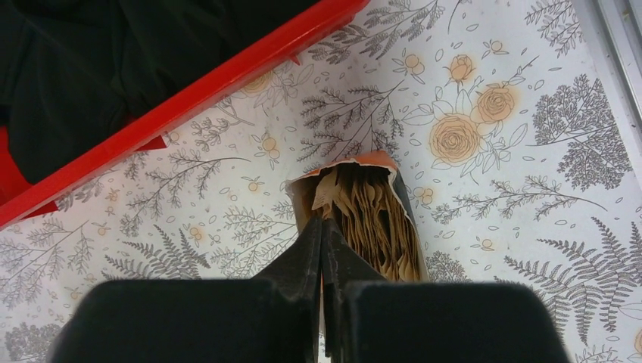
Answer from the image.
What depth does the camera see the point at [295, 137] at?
From the lens, the point at [295, 137] is about 28.7 centimeters away.
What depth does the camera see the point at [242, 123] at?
From the lens, the point at [242, 123] is about 29.4 centimeters away.
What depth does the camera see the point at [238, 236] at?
From the lens, the point at [238, 236] is about 31.2 centimeters away.
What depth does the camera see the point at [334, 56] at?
From the lens, the point at [334, 56] is about 27.1 centimeters away.
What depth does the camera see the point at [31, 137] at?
From the lens, the point at [31, 137] is about 29.6 centimeters away.
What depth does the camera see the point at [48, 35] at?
From the lens, the point at [48, 35] is about 22.1 centimeters away.
